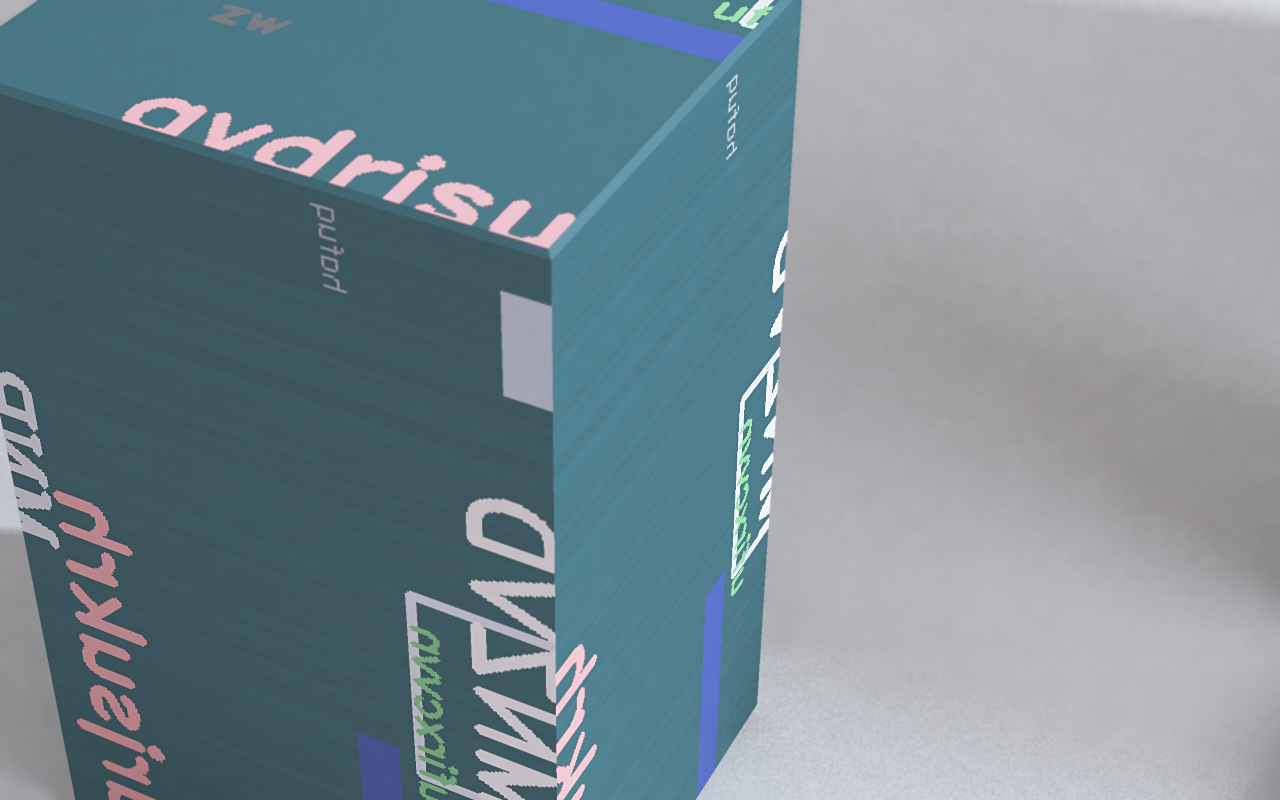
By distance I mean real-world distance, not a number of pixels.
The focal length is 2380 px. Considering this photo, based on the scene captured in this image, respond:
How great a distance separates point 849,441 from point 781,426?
0.041 feet

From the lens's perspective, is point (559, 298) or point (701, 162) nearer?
point (559, 298)

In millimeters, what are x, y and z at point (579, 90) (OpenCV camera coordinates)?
(-7, -35, 268)

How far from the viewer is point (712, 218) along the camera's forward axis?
28.3 cm

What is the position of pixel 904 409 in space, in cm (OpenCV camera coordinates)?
(4.7, 0.2, 42.4)

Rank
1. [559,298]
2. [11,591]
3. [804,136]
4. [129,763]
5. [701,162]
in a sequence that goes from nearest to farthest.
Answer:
[559,298], [701,162], [129,763], [11,591], [804,136]

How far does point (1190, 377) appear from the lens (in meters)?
0.433

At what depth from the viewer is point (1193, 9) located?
540 mm

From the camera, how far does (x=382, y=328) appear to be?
0.854ft

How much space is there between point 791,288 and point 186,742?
0.562ft

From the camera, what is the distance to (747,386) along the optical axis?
31.5 centimetres

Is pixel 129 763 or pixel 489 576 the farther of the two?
pixel 129 763

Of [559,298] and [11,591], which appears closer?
[559,298]

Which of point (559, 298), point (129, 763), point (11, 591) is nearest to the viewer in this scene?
point (559, 298)

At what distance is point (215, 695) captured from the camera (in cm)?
31.5

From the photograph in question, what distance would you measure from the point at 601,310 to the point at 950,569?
0.148 metres

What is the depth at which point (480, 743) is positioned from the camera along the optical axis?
29.4 cm

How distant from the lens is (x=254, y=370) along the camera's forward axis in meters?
0.274

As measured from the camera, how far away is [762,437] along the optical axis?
32.7 cm

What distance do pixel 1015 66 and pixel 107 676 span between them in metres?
0.272

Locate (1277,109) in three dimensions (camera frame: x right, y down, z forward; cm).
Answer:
(13.6, -6.2, 50.7)

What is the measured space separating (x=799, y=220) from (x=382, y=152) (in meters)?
0.222

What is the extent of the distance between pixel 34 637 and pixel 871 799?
134mm
